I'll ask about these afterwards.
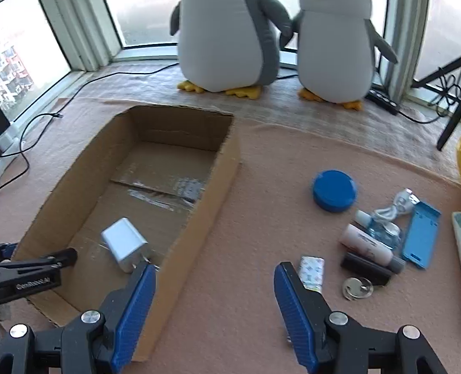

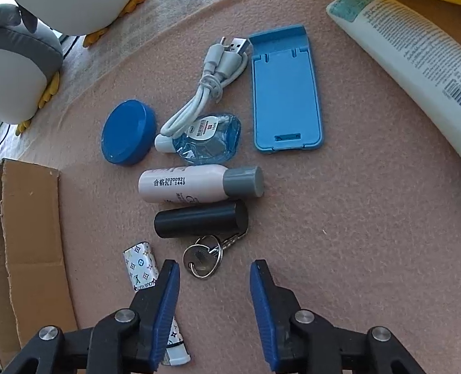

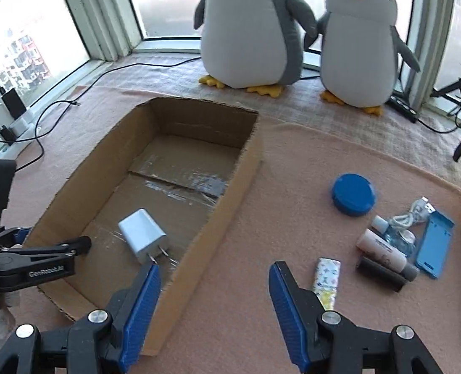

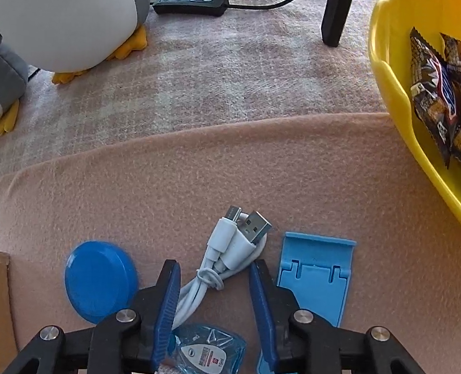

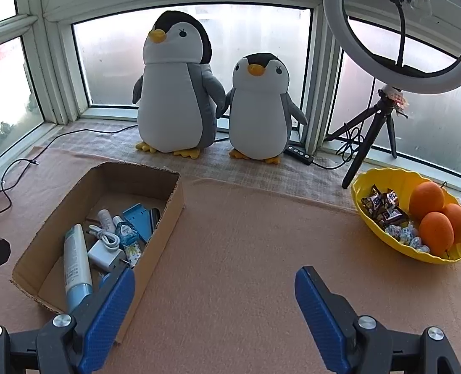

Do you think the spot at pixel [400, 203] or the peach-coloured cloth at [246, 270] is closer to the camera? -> The peach-coloured cloth at [246, 270].
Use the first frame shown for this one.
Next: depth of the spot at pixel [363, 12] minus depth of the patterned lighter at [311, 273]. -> 1.5 in.
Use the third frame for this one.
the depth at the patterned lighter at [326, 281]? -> 8.1 in.
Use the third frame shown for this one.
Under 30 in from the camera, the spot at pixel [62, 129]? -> Yes.
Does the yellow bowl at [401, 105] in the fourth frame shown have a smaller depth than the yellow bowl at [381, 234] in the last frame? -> Yes.
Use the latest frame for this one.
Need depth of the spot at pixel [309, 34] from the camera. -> 17.3 in.
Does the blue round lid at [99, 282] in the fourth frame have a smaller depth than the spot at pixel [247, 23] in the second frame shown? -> Yes.
